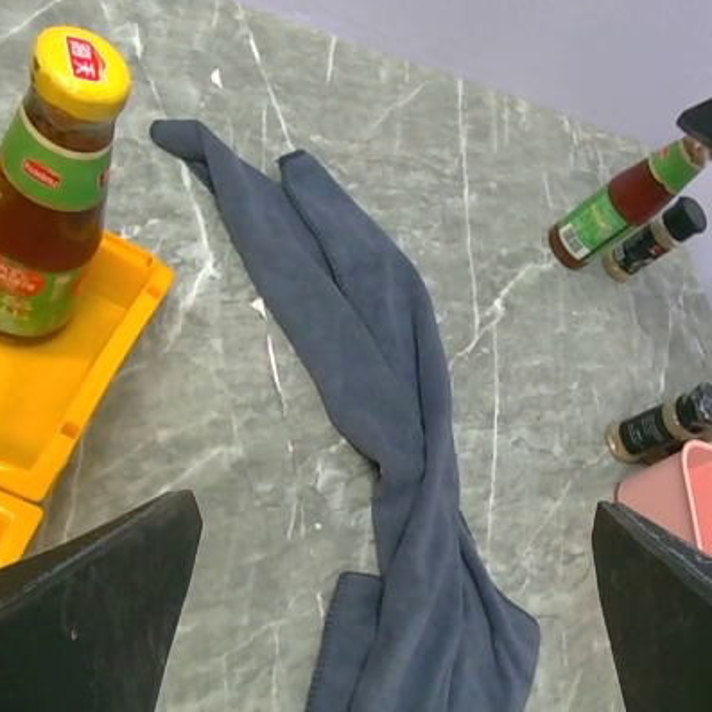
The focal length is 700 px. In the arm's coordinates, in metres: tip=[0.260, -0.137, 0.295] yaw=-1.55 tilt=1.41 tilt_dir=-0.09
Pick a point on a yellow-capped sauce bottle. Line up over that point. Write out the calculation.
Yellow-capped sauce bottle: pixel (40, 183)
Going straight down, the gripper lands at: (103, 675)
Gap right in the picture ≈ -0.092 m
Gap up in the picture ≈ 0.162 m
Picture right, in the arm's axes = (cos(yaw), sin(yaw)) = (cos(-1.55), sin(-1.55)) = (0.021, -1.000)
Picture up, in the arm's axes = (-sin(yaw), cos(yaw)) = (1.000, 0.021)
Move = gap right · picture right + gap up · picture up = -0.092 · (0.021, -1.000) + 0.162 · (1.000, 0.021) = (0.160, 0.095) m
Goal = tip + move = (0.260, -0.137) + (0.160, 0.095) = (0.420, -0.042) m
Distance to move = √(0.160² + 0.095²) = 0.186 m
Lined up to begin with (within 0.02 m)? 0.186 ≥ 0.02, so no
